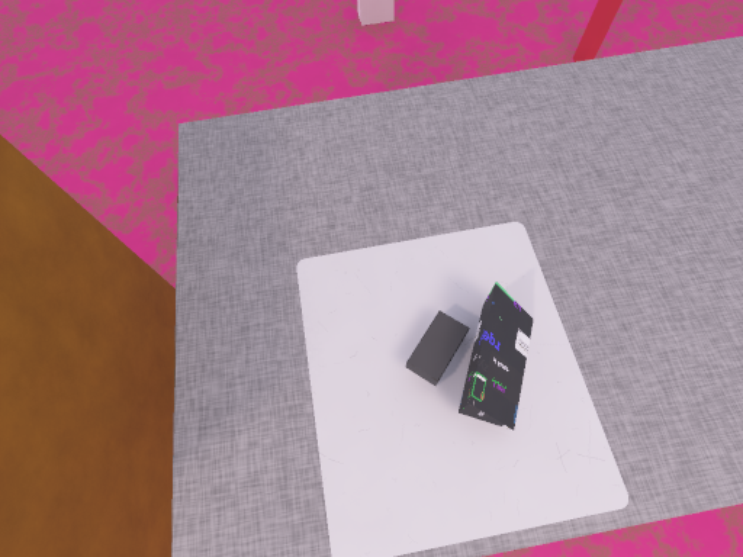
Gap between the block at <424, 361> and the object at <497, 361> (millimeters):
10 mm
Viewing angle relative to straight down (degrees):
25°
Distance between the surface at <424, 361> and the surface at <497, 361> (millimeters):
69 mm
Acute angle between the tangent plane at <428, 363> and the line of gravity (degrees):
89°
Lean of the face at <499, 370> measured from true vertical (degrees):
41°
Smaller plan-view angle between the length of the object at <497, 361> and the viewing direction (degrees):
22°
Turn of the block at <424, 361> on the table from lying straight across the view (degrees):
56°
